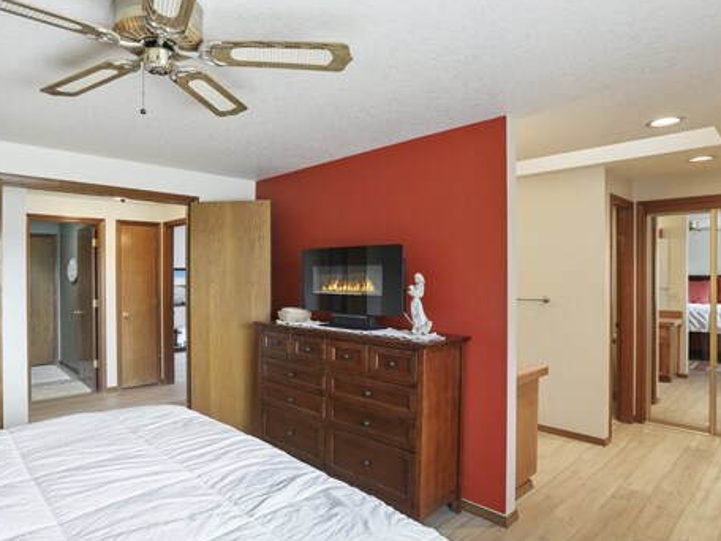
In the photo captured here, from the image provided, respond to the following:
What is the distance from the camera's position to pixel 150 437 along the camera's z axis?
5.87 ft

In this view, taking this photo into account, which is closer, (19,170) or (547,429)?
(19,170)

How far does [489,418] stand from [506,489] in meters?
0.39

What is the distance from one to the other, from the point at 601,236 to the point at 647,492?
74.4 inches

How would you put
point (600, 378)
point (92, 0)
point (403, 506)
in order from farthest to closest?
point (600, 378)
point (403, 506)
point (92, 0)

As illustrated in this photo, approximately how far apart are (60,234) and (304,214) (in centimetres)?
472

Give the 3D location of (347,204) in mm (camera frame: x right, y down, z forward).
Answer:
(-120, -512, 3692)

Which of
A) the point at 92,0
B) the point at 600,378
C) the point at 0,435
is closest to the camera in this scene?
the point at 92,0

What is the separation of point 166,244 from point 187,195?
1961 mm

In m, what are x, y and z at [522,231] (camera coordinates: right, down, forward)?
(1.45, -0.35, 4.45)

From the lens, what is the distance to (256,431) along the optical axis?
3.99 meters

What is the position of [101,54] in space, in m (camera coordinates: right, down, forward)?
(-1.07, -0.89, 1.84)

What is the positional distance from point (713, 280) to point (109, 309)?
6.08 meters

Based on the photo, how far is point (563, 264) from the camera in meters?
4.22

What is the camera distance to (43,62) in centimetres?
187

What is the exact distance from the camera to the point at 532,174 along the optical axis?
4.32 m

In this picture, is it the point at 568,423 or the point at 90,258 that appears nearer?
the point at 568,423

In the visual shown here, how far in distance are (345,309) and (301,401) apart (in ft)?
2.36

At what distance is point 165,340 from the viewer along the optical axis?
5.69 metres

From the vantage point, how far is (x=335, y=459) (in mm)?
3030

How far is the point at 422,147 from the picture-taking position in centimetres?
316

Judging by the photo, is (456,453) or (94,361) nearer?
(456,453)

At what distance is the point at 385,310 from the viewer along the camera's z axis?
311cm
